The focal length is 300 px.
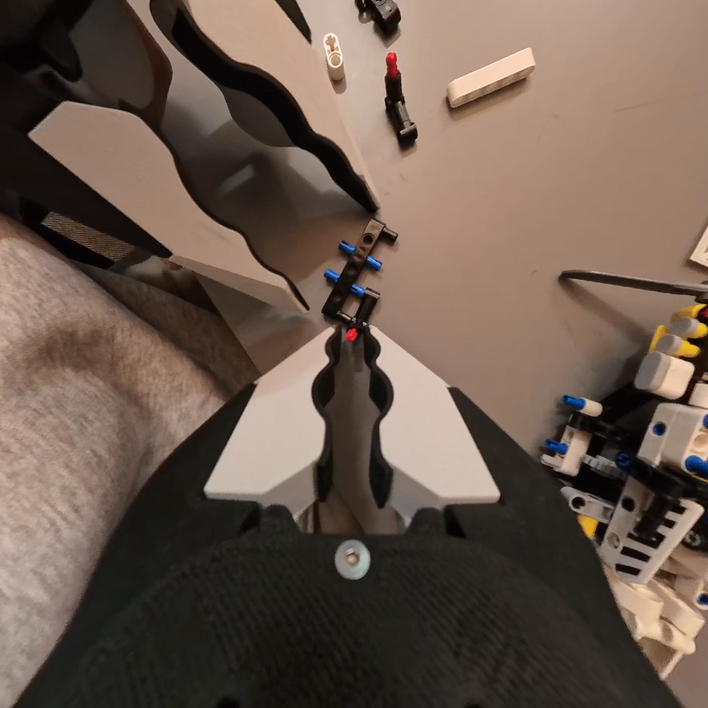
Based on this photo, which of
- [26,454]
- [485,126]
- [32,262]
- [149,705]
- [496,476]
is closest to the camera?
[149,705]

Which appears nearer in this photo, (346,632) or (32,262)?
(346,632)

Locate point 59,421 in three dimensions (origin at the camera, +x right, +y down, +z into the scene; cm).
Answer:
(-10.8, 2.5, 10.9)

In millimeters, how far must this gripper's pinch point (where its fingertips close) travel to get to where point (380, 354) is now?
47

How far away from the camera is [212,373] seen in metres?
0.175

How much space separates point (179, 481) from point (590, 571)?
0.269 ft

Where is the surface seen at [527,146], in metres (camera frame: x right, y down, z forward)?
(0.085, -0.102, 0.146)

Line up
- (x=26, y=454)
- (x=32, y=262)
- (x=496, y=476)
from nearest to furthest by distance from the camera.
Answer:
(x=496, y=476) < (x=26, y=454) < (x=32, y=262)

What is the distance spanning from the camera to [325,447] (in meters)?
0.074

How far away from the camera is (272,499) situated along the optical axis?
64 millimetres

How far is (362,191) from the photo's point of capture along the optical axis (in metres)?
0.138

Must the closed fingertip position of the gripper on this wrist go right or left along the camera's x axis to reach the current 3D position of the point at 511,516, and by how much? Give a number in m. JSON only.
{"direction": "right", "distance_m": 0.032}

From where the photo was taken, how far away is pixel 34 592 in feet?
0.282

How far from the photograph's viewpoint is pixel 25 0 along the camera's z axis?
0.066 meters

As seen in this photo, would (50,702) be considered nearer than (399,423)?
Yes

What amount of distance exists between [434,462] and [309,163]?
15.7 centimetres

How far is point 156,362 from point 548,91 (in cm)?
23.2

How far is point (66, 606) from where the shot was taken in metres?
0.090

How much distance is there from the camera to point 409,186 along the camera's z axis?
15.3 cm

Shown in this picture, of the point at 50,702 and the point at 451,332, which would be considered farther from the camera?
the point at 451,332

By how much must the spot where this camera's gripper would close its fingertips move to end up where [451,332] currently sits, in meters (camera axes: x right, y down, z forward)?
(0.052, 0.003, 0.006)

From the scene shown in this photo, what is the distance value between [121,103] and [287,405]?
10.7 cm

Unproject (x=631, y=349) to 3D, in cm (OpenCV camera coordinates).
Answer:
(14.1, -0.2, 15.1)

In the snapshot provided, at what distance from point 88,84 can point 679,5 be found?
243mm

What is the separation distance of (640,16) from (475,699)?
0.248 meters

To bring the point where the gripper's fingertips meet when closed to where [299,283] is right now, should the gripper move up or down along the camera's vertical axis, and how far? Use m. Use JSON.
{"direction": "up", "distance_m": 0.024}

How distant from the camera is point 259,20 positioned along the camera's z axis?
0.306 ft
